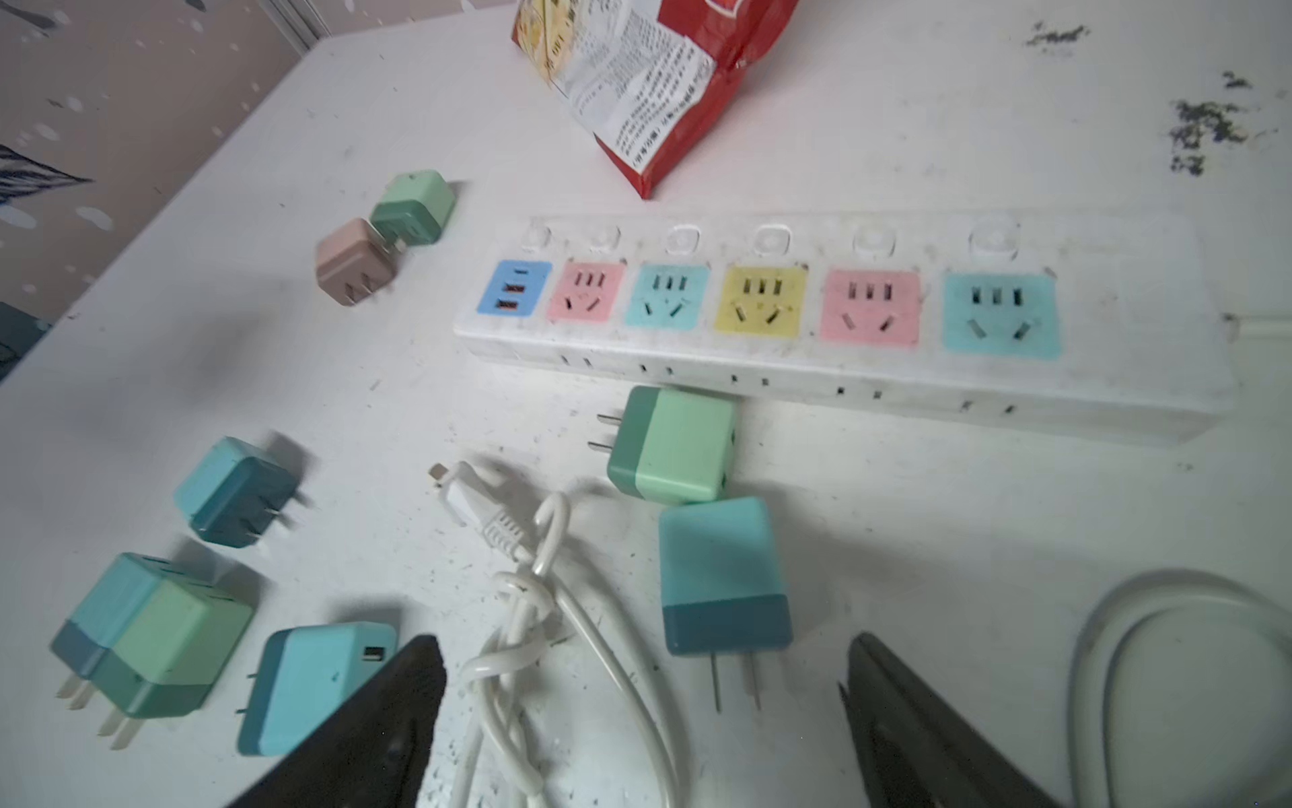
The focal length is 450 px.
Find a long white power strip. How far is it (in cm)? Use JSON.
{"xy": [1020, 318], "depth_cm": 15.9}
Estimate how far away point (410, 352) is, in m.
0.281
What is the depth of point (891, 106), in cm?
26.4
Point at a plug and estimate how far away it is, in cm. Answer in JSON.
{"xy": [670, 450], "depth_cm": 17.6}
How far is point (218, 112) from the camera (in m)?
0.572
